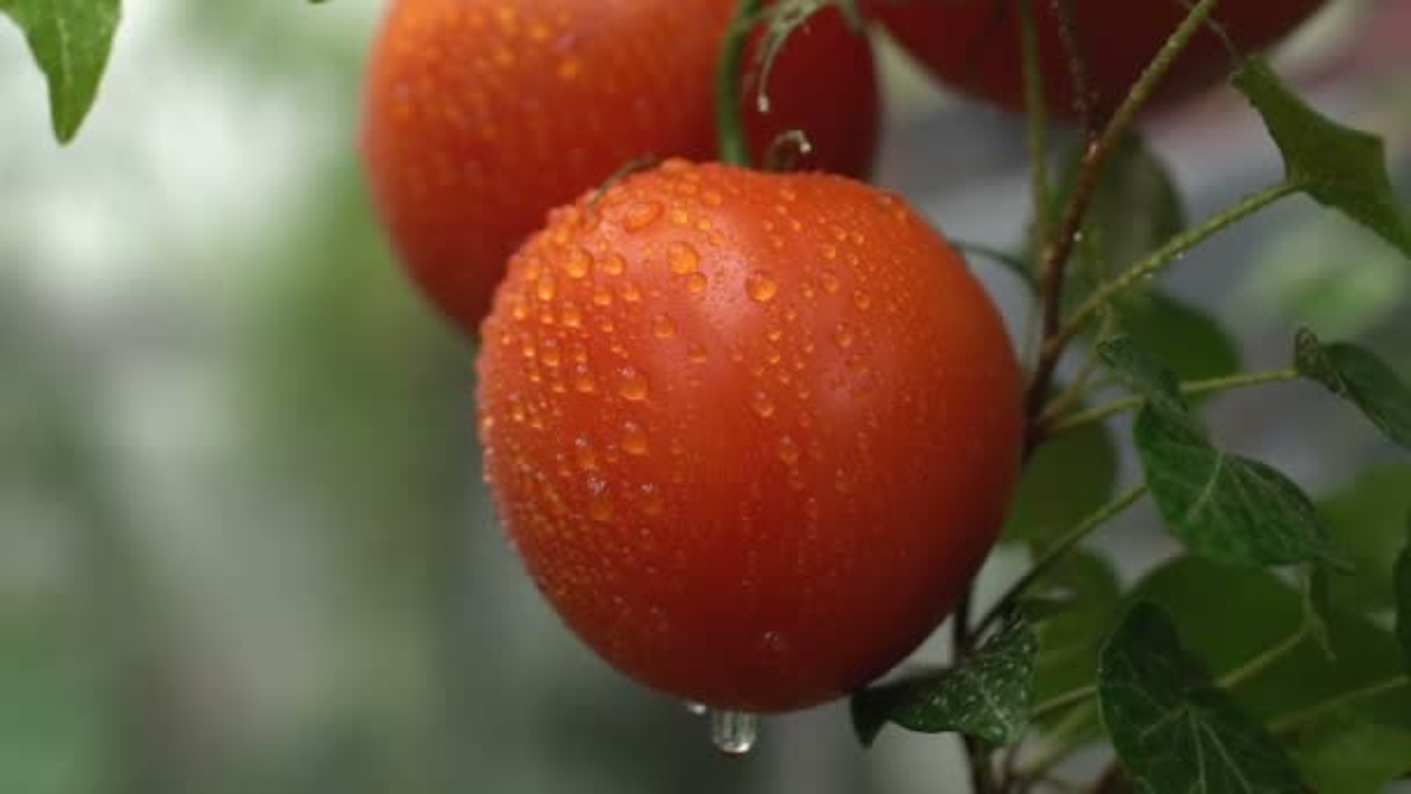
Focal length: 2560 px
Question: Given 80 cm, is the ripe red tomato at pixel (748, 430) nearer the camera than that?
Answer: yep

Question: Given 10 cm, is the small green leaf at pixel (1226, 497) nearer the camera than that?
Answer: nope

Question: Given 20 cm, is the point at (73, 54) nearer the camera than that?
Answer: nope

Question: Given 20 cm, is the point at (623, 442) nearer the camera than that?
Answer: nope

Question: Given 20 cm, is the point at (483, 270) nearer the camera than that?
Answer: nope

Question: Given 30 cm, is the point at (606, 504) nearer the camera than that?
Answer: nope

